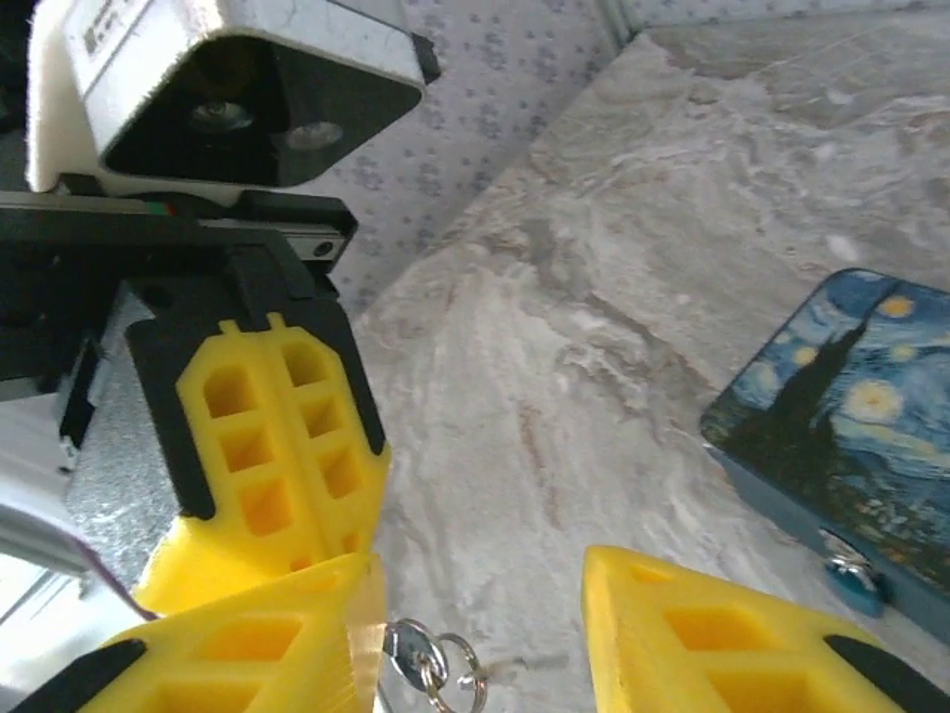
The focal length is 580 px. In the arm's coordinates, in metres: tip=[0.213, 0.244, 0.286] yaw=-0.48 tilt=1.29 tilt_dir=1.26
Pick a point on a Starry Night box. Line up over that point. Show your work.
Starry Night box: pixel (829, 431)
Spot straight below the gripper: below the image
Offset right in the image ≈ 0.077 m
Offset up in the image ≈ 0.125 m
Image right, in the arm's axes = (cos(yaw), sin(yaw)) = (cos(-0.48), sin(-0.48)) = (0.887, -0.462)
Image up, in the arm's axes = (-sin(yaw), cos(yaw)) = (0.462, 0.887)
Move = offset right × image right + offset up × image up = 0.077 × (0.887, -0.462) + 0.125 × (0.462, 0.887) = (0.126, 0.075) m
Goal = tip + move = (0.213, 0.244) + (0.126, 0.075) = (0.339, 0.319) m
Distance to move = √(0.126² + 0.075²) = 0.147 m
Already lined up (within 0.02 m)? 0.147 ≥ 0.02, so no
